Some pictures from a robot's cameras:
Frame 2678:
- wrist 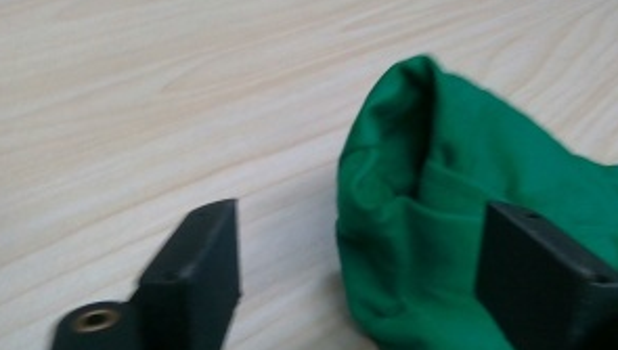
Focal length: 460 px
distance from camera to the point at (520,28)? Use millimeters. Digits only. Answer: 267
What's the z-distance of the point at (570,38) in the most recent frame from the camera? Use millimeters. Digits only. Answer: 268
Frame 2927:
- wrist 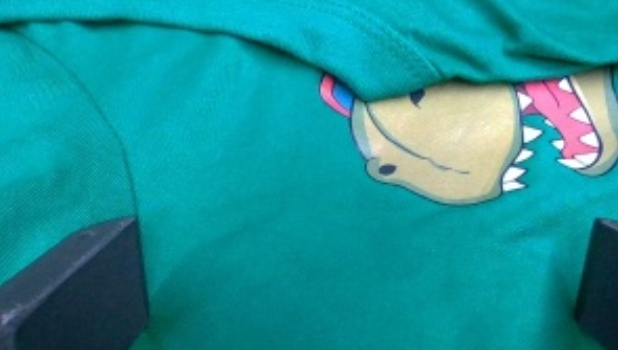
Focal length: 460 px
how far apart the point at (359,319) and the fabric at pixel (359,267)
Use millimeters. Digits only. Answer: 10
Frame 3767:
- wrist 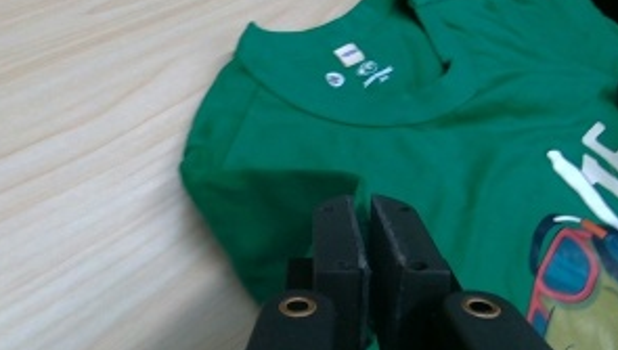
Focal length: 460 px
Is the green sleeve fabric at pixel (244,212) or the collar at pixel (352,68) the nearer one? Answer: green sleeve fabric
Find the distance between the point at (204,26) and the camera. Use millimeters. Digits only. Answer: 239
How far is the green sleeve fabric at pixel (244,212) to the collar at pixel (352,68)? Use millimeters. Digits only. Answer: 115
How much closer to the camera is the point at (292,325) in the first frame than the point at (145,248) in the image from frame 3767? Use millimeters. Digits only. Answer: 25
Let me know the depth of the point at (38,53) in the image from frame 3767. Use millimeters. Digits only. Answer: 202
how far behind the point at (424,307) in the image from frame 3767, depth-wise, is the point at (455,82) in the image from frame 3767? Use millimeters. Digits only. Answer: 174
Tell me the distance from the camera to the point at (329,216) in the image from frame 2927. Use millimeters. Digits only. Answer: 94
